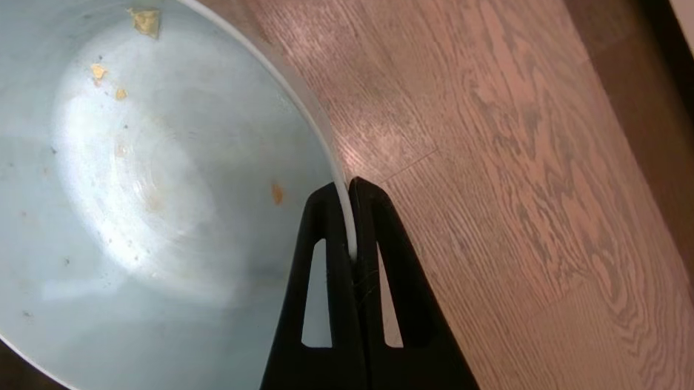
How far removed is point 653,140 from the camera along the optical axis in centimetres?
82.3

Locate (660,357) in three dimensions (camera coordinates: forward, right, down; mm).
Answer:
(837, 530, 278)

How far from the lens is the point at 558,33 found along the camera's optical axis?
30.18 inches

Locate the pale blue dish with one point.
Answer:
(92, 192)

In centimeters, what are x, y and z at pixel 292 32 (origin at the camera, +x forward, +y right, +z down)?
(65.2, -7.8, -22.2)

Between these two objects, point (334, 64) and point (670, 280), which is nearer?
point (334, 64)

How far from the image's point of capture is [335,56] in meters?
0.670

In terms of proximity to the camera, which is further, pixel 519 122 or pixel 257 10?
pixel 519 122

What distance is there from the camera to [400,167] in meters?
0.701

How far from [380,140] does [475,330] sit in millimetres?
327

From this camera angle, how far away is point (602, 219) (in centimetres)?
79.8

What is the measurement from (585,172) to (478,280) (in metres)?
0.247

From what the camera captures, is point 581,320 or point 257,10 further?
point 581,320

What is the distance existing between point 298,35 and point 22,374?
57.2 cm

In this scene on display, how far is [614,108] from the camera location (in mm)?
801

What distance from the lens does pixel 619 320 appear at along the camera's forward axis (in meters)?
0.811

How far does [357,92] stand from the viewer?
2.231 feet

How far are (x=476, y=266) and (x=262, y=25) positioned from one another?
0.472m
